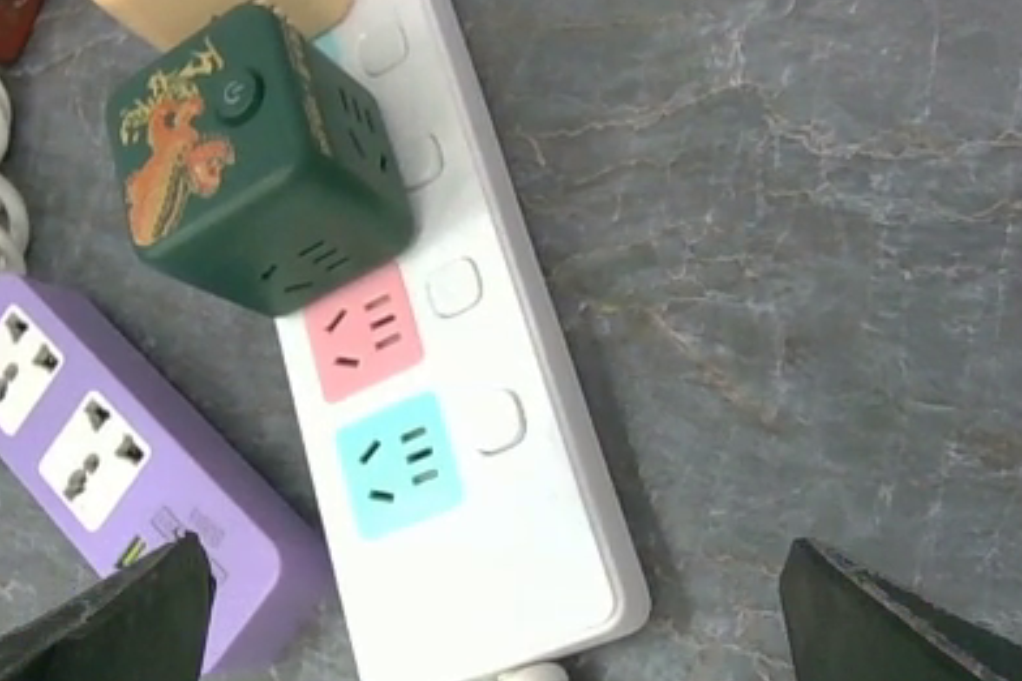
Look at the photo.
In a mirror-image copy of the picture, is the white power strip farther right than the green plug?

No

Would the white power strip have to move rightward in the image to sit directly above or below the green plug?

No

